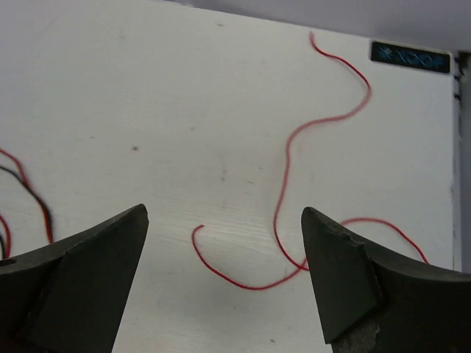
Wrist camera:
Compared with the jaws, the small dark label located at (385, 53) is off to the right.
